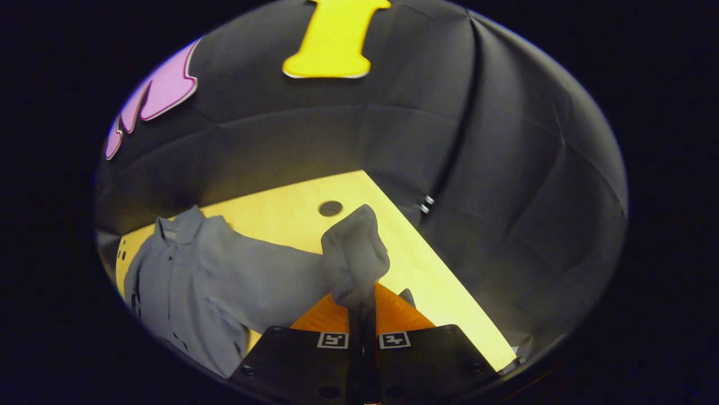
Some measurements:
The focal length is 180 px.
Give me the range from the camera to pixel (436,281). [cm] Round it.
Pixel (436,281) sits about 25cm away.
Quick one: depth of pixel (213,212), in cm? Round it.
It's about 35cm away.
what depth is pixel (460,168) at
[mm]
481mm or so.
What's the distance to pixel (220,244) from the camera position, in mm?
258mm, roughly.
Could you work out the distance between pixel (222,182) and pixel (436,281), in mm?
About 507mm apart.
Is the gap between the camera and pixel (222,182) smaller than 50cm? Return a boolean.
true
